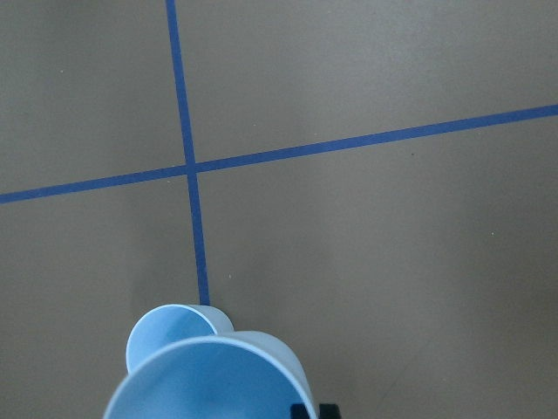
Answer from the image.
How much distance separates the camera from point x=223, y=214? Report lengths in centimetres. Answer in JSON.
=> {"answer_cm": 40.3}
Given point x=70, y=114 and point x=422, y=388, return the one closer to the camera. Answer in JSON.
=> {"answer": "point x=422, y=388"}
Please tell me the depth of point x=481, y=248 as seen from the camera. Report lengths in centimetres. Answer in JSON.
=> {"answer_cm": 36.9}
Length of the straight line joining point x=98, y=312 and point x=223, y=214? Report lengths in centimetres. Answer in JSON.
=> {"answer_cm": 16.1}
